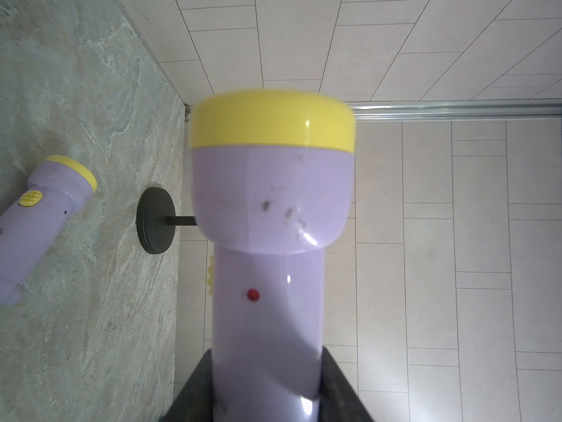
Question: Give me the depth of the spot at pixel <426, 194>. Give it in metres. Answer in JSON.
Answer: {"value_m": 0.613}

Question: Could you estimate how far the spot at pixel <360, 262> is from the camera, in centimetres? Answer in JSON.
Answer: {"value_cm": 59.1}

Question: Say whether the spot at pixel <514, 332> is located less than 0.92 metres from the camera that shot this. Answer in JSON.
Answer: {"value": true}

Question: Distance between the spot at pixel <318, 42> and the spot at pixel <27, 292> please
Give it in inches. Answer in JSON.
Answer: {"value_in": 20.4}

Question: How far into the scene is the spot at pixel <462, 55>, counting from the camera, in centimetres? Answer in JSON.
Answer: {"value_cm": 47.1}

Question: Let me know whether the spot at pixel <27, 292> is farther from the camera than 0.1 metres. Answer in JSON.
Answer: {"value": true}

